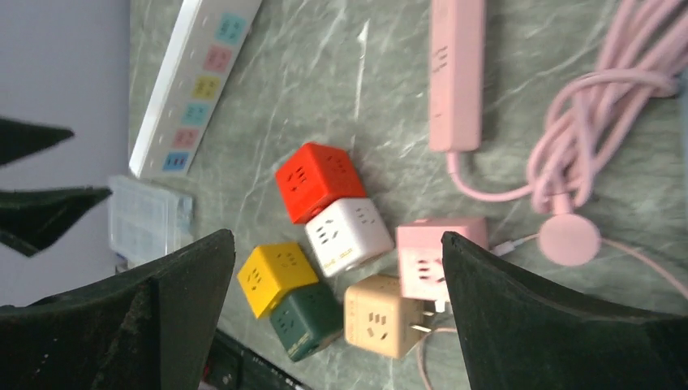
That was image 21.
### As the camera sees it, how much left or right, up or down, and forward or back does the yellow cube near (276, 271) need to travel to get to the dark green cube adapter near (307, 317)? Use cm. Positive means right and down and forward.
[3.5, 4.2, -1.7]

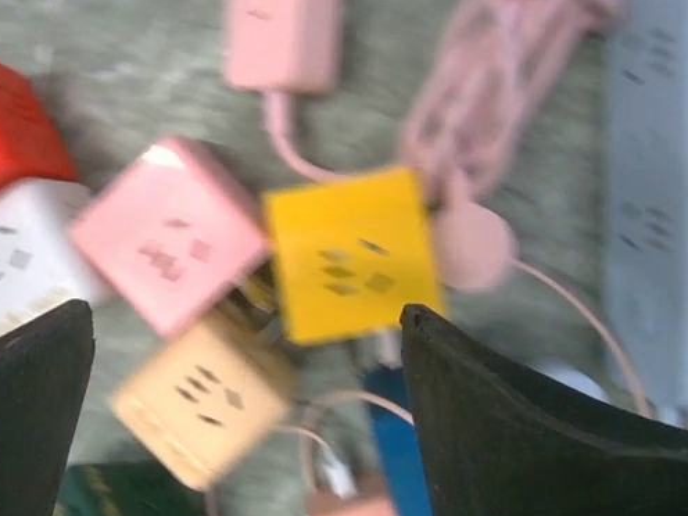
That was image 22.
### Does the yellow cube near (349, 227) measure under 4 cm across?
no

